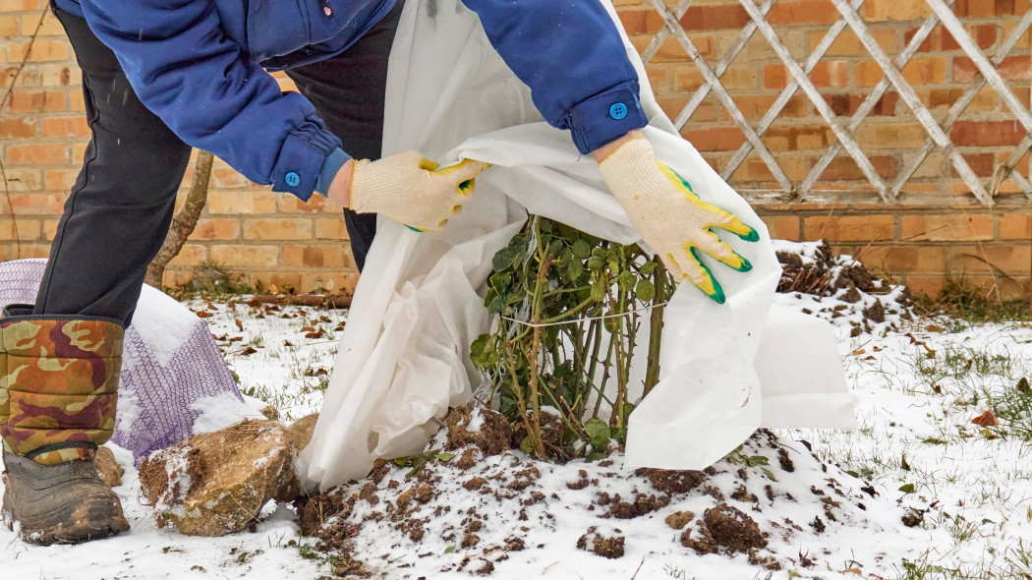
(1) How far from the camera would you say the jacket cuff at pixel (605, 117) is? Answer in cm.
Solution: 187.1 cm.
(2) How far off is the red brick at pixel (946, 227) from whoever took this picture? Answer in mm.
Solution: 3368 mm.
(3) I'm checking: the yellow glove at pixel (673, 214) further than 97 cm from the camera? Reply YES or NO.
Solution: YES.
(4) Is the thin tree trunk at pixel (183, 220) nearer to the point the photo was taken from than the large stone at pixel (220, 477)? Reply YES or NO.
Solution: NO.
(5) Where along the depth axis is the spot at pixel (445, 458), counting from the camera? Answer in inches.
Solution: 78.5 in.
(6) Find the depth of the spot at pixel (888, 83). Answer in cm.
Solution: 325.6 cm.
